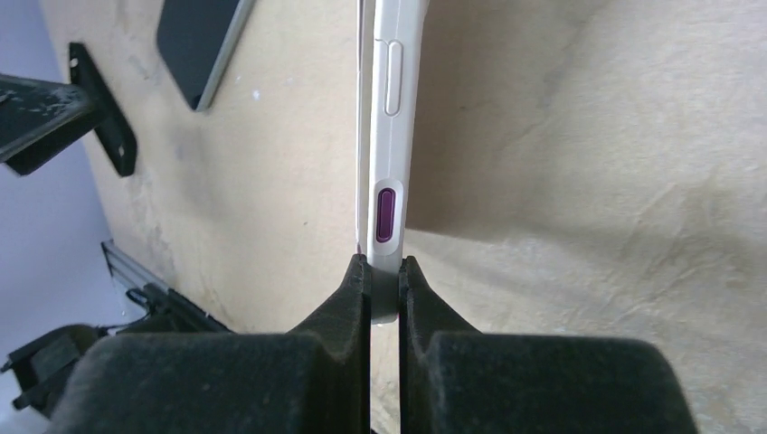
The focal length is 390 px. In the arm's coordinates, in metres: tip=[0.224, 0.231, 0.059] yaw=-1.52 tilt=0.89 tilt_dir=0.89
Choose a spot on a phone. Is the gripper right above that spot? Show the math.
Phone: pixel (201, 26)
Going straight down, the gripper lands at: (455, 230)
Offset right in the picture ≈ -0.190 m
Offset up in the picture ≈ 0.099 m
Picture right, in the arm's axes = (cos(yaw), sin(yaw)) = (cos(-1.52), sin(-1.52)) = (0.051, -0.999)
Picture up, in the arm's axes = (-sin(yaw), cos(yaw)) = (0.999, 0.051)
Move = offset right × picture right + offset up × picture up = -0.190 × (0.051, -0.999) + 0.099 × (0.999, 0.051) = (0.089, 0.195) m
New position = tip + move = (0.224, 0.231) + (0.089, 0.195) = (0.313, 0.426) m
Distance to move = √(0.089² + 0.195²) = 0.214 m
Lined up (within 0.02 m)? 0.214 ≥ 0.02, so no
